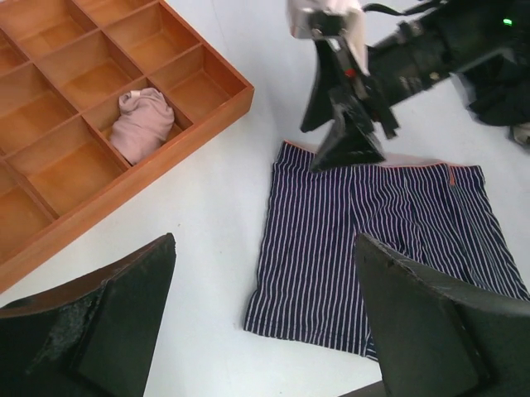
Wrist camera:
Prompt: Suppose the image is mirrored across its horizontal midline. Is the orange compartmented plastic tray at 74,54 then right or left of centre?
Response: left

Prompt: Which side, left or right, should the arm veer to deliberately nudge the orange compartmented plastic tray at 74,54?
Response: left

